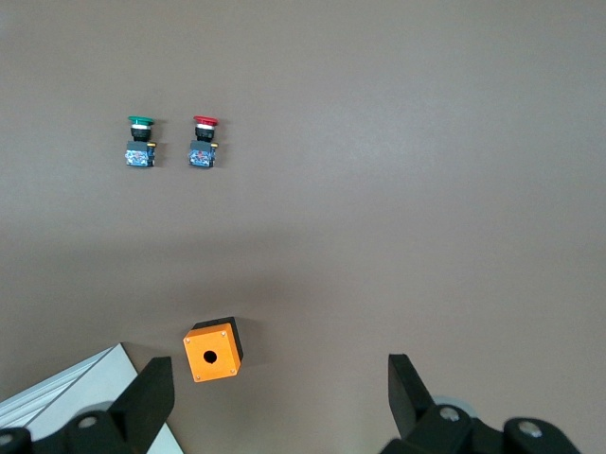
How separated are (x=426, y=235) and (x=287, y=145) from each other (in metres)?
0.278

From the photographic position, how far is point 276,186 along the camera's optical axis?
2.004ft

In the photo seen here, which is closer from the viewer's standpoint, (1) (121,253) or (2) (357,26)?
(2) (357,26)

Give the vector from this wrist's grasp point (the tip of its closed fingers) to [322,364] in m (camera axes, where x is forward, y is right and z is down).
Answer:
(0.488, 0.041, 0.183)

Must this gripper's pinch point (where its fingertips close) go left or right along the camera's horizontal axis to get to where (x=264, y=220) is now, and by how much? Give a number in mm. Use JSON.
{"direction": "left", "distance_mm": 58}

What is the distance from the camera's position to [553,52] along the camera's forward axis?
1.884 ft

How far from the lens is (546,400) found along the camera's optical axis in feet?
2.144

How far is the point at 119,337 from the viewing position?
2.126ft

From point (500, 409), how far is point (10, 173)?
948mm

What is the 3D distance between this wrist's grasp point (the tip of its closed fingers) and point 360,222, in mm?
469

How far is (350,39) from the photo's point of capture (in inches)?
22.72

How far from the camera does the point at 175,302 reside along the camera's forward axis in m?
0.639

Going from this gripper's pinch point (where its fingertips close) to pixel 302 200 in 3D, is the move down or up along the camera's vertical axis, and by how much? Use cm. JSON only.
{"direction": "up", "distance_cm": 10.6}

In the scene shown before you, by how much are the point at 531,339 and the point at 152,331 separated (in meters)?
0.668

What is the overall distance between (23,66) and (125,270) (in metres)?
0.368

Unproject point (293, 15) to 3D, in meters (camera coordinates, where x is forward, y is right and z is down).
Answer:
(0.573, -0.019, -0.336)

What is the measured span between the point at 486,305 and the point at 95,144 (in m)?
0.717

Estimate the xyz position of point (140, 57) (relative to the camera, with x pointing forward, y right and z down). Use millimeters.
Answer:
(585, -265, -276)

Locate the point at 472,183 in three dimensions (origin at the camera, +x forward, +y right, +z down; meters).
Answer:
(0.605, 0.276, -0.076)

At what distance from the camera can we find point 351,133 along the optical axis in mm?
598

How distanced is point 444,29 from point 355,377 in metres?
0.602

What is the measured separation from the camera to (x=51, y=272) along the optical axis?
0.632 metres

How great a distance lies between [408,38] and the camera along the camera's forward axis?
0.576m
